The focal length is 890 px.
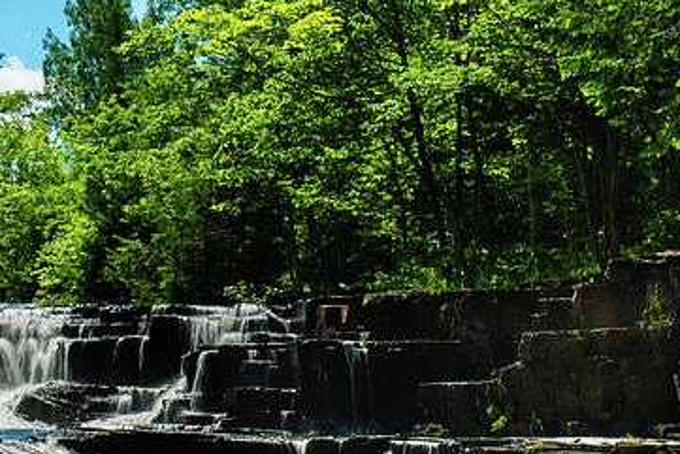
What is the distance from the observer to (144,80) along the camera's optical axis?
29.2m

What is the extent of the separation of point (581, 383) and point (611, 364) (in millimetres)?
519

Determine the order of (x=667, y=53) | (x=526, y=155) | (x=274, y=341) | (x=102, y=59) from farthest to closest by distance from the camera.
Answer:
1. (x=102, y=59)
2. (x=526, y=155)
3. (x=274, y=341)
4. (x=667, y=53)

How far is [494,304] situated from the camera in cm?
1564

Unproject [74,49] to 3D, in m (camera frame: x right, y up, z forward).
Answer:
(-12.69, 8.47, 42.27)

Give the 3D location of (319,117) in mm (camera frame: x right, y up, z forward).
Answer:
(-553, 2367, 20552)

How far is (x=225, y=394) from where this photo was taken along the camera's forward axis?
16.3 meters

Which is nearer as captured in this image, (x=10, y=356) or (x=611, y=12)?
(x=611, y=12)

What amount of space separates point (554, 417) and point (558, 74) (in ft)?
22.6

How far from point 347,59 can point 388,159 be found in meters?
3.02

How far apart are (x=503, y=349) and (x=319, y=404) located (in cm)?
319

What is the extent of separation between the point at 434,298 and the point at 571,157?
7816 mm

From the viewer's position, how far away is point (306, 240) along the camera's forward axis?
27.0m

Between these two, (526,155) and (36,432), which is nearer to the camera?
(36,432)

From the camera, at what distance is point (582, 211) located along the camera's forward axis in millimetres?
24929

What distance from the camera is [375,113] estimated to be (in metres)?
20.3

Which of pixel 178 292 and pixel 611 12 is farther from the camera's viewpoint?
pixel 178 292

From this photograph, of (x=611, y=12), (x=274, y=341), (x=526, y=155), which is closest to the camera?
(x=611, y=12)

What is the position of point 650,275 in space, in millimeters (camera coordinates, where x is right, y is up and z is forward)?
(4277, -778, 13781)

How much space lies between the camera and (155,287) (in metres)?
27.0

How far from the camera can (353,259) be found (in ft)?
92.6

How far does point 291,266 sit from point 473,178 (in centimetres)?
575

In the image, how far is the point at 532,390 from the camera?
1428 centimetres
